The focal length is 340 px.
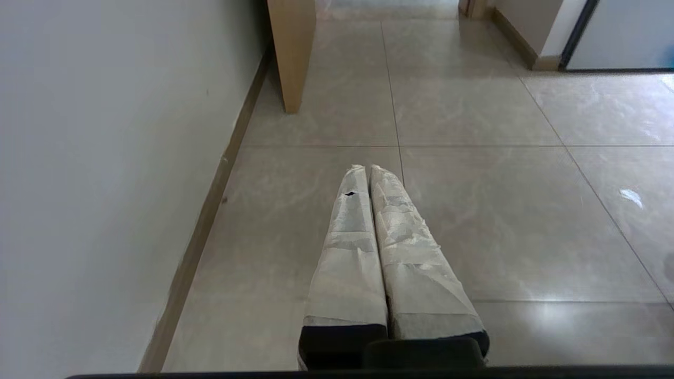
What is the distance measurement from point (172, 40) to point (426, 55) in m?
1.336

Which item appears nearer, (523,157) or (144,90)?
(144,90)

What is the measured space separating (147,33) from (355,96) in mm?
945

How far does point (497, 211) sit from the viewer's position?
1051mm

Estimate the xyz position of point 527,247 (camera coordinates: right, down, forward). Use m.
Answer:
(0.541, 0.145, 0.959)

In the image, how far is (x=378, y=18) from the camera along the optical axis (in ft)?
7.063

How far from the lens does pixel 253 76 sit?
150.1cm

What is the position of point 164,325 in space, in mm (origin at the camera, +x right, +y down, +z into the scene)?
(-399, 299, 793)

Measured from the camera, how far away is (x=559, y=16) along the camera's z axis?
1.467 metres

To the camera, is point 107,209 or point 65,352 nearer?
point 65,352

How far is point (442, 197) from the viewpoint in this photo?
1.095 meters

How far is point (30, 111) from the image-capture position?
0.467 metres

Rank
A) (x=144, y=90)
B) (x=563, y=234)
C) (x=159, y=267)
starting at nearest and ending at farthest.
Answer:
(x=144, y=90), (x=159, y=267), (x=563, y=234)

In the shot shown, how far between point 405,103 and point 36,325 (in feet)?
4.449

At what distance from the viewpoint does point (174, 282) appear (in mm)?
845

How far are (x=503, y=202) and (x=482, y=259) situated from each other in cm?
24.1

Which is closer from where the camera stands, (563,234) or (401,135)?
(563,234)

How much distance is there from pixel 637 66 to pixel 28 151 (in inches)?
86.62

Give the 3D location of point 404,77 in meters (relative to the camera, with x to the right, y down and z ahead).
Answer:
(0.325, -0.569, 1.630)

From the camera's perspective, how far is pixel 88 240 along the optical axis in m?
0.573

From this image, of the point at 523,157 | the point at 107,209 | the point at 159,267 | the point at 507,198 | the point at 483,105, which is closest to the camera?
the point at 107,209

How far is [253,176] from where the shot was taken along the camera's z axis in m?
1.187

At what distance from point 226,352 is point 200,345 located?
0.066m
